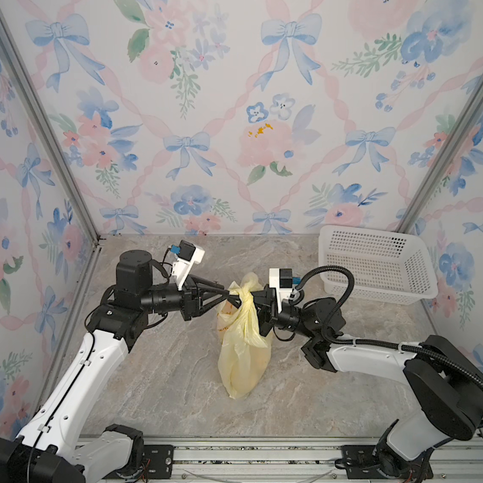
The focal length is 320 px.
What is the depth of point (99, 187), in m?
1.103
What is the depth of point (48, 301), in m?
0.967
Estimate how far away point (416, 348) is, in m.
0.515
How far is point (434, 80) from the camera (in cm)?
84.0
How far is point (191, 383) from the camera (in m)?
0.883
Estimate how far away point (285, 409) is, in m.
0.839
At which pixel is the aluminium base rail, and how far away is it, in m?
(211, 472), 0.752 m
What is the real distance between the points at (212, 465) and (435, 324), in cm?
83.5
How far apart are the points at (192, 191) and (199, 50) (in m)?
0.430
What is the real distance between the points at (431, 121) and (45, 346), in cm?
131.7
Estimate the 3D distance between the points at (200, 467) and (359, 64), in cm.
108.5
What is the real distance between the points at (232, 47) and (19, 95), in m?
0.565
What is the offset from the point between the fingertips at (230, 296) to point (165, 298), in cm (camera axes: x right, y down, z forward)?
-12.5, -0.2, -6.8
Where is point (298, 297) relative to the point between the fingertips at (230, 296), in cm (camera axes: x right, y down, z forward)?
14.9, 0.2, 0.3
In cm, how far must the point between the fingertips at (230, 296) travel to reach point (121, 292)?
22.6
